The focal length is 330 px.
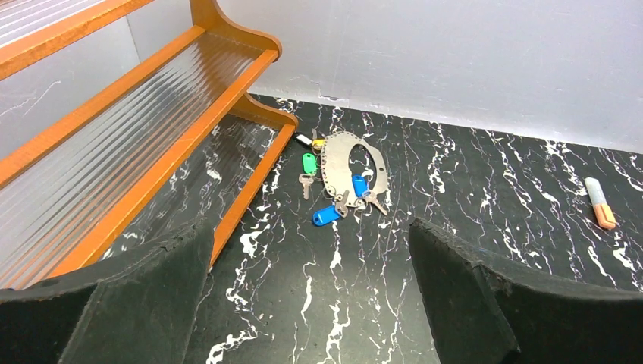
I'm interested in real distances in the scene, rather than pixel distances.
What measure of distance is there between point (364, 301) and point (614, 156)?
27.06 inches

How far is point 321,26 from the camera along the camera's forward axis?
59.7 centimetres

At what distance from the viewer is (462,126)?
2.313 ft

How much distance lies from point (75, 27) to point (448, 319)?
0.288 m

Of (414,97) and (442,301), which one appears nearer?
(442,301)

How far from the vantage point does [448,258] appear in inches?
4.19

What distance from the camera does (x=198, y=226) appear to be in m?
0.132

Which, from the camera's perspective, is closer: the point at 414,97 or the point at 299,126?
the point at 299,126

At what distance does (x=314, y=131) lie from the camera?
633 mm

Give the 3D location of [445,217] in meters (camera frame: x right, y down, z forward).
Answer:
(0.212, 0.054, 0.538)

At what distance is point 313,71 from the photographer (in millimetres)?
664

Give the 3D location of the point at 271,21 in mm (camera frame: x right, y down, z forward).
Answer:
(-80, -300, 598)

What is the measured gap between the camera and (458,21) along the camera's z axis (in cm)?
57.4

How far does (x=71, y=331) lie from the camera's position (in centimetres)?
6.3

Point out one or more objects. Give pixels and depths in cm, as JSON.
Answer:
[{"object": "keys", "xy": [326, 216], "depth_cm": 50.2}]

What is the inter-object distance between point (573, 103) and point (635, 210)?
23.6 cm

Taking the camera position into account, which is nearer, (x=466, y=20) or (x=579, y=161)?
(x=466, y=20)

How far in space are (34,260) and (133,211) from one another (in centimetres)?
11.9
